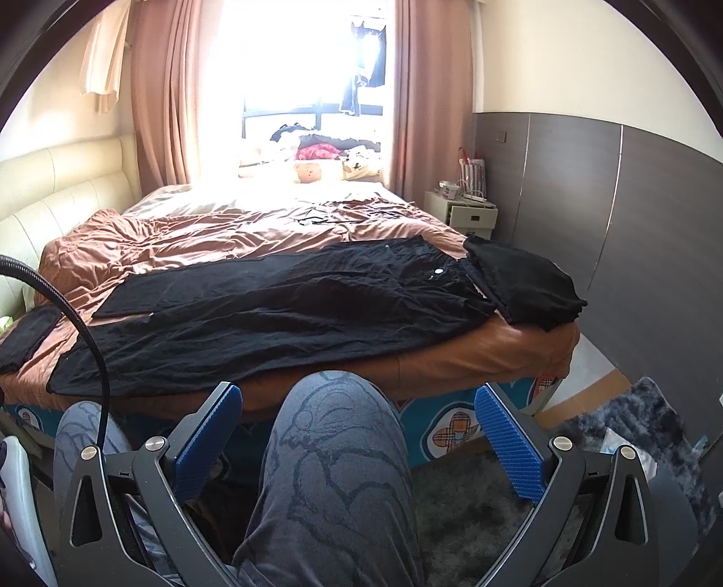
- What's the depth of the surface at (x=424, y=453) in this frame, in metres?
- approx. 0.54 metres
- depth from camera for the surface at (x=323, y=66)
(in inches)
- approx. 68 inches
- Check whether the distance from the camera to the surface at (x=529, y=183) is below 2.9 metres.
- yes
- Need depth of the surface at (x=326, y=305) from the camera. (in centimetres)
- approx. 51 centimetres
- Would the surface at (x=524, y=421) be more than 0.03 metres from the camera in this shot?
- yes
